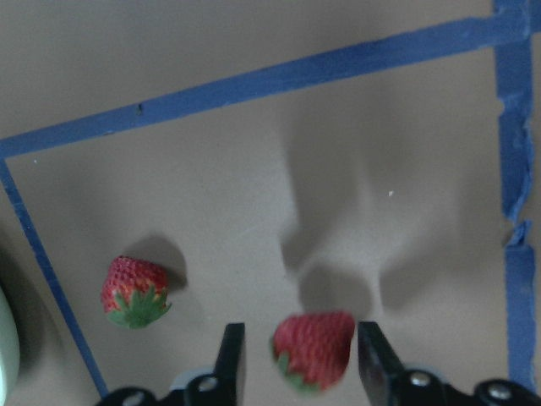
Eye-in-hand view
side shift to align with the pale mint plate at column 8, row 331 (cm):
left by 17
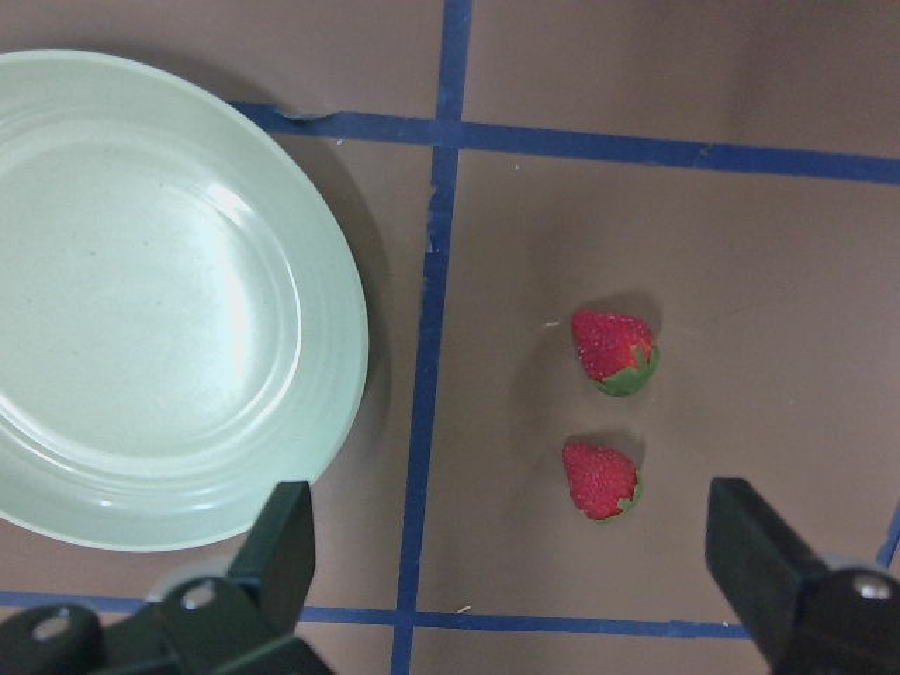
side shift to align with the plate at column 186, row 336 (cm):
left by 12
